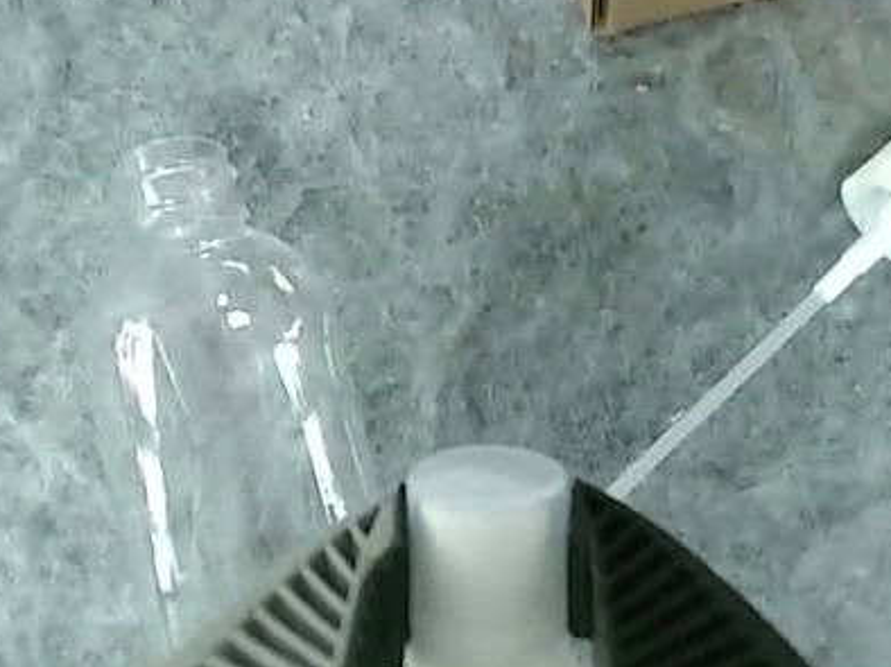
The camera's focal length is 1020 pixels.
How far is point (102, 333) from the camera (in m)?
0.186
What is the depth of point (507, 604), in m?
0.122
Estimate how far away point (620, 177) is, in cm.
18.1
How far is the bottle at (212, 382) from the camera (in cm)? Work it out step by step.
Actual span ≈ 4.5 cm
Endpoints: (96, 411), (338, 352)
Apparent span = sqrt((338 - 96)^2 + (411 - 352)^2) = 249 px
Distance = focal length * actual span / apparent span = 1020 * 4.5 / 249 = 18.4 cm
